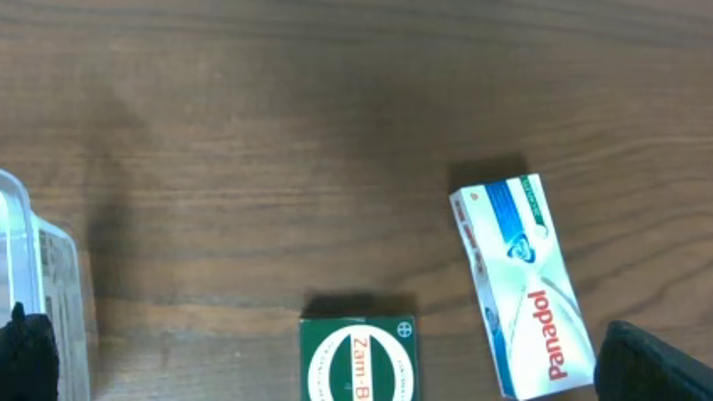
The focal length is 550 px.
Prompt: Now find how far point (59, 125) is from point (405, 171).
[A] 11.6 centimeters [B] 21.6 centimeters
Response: B

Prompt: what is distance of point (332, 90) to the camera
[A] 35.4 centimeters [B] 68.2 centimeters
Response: A

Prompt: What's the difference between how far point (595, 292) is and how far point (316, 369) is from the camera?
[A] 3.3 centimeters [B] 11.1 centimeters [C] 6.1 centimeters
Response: C

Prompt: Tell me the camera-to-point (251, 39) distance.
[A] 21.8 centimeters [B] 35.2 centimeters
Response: B

